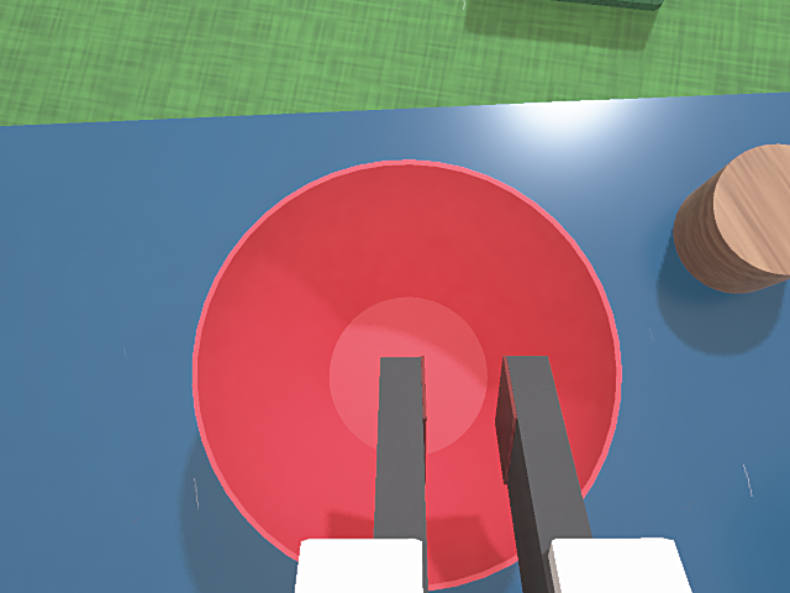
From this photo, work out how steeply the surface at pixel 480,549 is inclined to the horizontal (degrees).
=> 74
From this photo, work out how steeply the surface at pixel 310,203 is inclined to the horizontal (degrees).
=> 79
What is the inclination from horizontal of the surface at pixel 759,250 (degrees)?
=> 0
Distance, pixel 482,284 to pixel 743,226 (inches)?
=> 3.2
